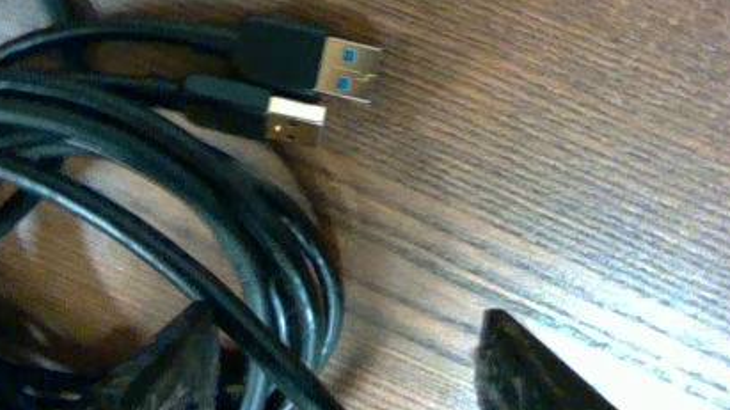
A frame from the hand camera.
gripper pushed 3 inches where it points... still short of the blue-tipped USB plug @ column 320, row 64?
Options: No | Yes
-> No
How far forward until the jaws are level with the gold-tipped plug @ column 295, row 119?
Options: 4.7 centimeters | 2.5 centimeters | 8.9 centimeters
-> 4.7 centimeters
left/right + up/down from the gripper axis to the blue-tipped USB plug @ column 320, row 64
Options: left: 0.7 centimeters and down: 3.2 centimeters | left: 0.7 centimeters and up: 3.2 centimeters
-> left: 0.7 centimeters and up: 3.2 centimeters
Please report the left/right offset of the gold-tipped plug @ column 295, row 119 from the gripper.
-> Left: 1.3 centimeters.
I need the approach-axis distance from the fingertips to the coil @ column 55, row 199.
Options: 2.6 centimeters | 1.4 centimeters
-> 2.6 centimeters
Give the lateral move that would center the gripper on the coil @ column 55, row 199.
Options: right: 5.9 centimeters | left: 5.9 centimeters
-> left: 5.9 centimeters
